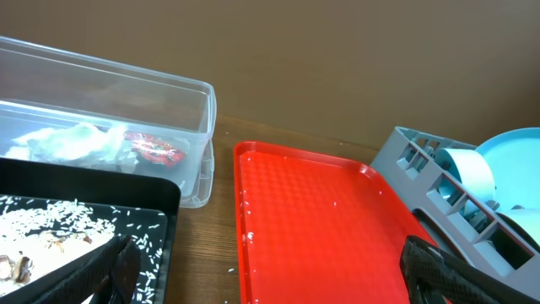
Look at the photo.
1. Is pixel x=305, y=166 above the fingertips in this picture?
yes
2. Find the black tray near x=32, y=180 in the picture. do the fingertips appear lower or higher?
lower
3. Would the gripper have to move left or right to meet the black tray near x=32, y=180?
left
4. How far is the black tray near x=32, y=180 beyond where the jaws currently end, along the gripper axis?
7 in
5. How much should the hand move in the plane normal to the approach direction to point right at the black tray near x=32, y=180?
left by 10 in, then down by 3 in
